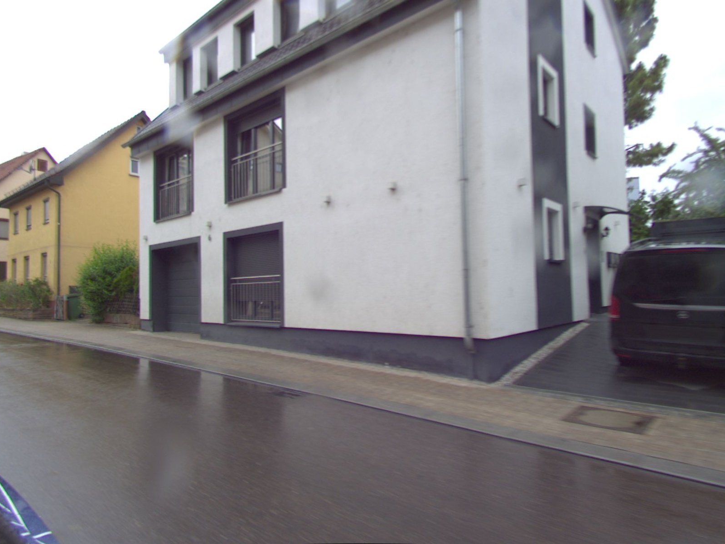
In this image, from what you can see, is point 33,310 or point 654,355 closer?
point 654,355

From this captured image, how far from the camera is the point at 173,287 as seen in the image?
13849 mm

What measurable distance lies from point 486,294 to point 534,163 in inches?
116

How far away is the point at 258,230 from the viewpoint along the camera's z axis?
10.2 m

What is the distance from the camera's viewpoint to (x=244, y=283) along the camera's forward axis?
11.0 m

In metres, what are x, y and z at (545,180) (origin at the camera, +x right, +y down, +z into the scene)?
(3.44, -1.66, 8.46)

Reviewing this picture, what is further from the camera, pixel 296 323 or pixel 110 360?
pixel 110 360

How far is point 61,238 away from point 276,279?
15.2 meters

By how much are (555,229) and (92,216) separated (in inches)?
804

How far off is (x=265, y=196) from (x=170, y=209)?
16.7ft

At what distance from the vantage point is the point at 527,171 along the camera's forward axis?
7.82 meters

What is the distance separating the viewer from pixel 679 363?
5918 millimetres

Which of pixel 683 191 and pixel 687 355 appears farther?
pixel 683 191

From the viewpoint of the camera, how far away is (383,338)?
7.73m

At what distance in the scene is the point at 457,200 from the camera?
6877 millimetres

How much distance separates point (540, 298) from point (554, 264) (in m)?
1.00

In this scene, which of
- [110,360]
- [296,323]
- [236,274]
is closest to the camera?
[296,323]

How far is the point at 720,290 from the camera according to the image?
5687 millimetres

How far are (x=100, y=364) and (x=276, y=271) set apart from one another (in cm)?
974

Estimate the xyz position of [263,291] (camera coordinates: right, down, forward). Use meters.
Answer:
(-2.22, 0.43, 10.23)

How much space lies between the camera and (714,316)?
5661 millimetres

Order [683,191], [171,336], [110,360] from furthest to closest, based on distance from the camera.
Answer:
[683,191]
[110,360]
[171,336]

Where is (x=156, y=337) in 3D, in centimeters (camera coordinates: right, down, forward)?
(-582, 180, 1281)
